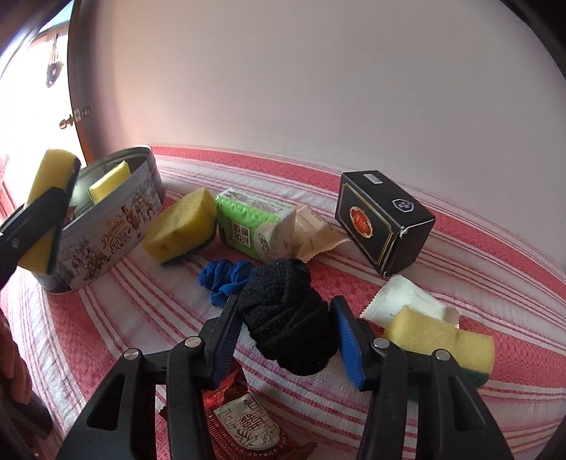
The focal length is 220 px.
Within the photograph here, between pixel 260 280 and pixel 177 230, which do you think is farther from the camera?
pixel 177 230

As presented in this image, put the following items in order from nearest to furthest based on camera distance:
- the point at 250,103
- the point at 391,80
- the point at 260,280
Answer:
the point at 260,280 < the point at 391,80 < the point at 250,103

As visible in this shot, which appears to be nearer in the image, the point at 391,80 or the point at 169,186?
the point at 391,80

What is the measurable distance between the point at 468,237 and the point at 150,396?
33.3 centimetres

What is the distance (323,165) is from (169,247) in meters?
0.267

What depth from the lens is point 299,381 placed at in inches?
4.50

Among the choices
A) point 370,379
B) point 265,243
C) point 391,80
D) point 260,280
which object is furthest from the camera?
point 391,80

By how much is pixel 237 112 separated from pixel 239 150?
80 mm

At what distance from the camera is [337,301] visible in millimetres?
109

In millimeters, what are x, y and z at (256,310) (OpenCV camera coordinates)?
(-14, 34, 105)

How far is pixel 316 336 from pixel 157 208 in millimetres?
240

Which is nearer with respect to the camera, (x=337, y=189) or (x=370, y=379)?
(x=370, y=379)

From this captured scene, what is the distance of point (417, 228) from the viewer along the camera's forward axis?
0.478 ft

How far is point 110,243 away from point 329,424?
252mm

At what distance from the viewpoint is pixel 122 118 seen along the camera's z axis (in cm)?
51.2

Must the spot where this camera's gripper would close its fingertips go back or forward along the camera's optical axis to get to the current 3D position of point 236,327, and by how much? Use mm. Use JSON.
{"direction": "back", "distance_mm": 28}

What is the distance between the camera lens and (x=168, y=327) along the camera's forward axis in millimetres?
138

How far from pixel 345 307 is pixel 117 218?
22.6 centimetres

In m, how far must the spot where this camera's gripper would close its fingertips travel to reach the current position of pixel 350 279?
0.069

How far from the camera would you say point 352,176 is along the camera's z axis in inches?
7.71

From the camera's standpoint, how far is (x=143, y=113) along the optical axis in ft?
1.530

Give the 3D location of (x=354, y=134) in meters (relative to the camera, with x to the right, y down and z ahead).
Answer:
(0.113, -0.172, 0.309)

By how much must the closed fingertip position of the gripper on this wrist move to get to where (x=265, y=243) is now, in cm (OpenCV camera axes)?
(-1.5, -3.6, 3.8)

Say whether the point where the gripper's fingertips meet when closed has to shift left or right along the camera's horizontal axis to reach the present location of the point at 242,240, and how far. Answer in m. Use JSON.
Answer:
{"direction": "left", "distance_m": 0.037}

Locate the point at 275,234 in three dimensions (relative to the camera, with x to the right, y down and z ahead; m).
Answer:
(-0.007, -0.006, 0.166)

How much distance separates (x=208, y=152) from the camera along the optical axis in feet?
1.308

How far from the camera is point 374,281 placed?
169 mm
